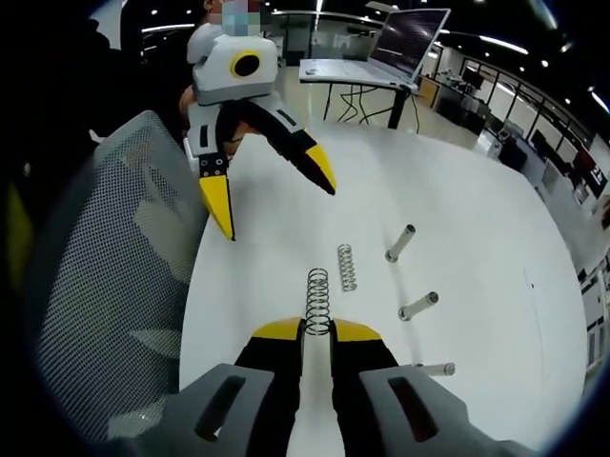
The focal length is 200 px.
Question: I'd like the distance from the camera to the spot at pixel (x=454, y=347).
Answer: 0.166 m or so.

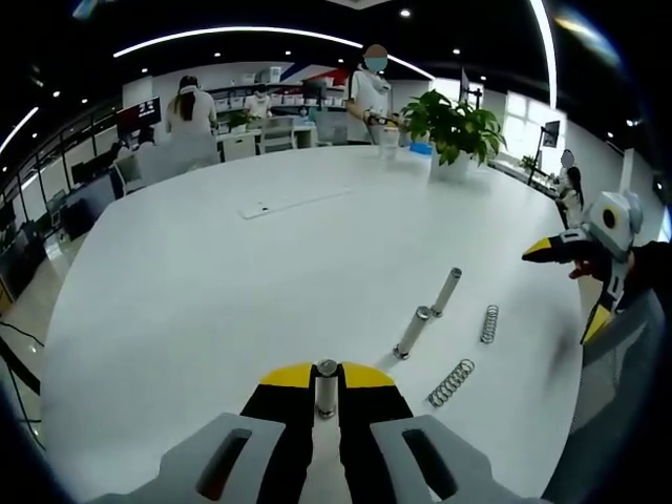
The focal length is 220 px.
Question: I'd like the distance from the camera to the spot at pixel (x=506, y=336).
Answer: 0.187 m or so.

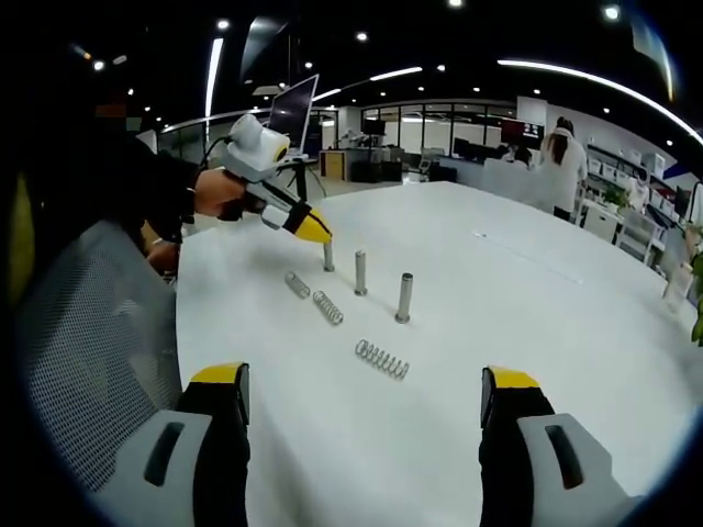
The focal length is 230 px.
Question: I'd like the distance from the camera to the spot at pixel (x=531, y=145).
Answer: 2.066 m or so.

